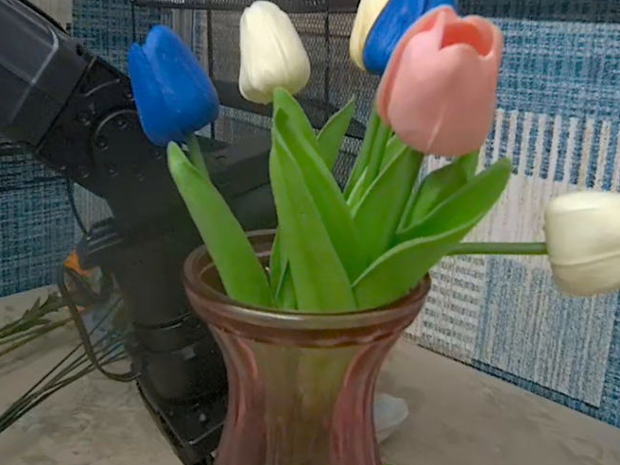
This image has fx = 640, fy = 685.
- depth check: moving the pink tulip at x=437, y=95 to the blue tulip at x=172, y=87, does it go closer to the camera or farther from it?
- farther
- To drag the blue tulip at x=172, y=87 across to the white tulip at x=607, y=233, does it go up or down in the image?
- down
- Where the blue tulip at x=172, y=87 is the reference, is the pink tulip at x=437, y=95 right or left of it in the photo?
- right
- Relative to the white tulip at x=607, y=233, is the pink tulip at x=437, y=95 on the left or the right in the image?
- left
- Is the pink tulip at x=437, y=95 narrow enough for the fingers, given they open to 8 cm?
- yes
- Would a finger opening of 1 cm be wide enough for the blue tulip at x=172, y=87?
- no
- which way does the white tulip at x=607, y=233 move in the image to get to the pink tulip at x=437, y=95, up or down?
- up
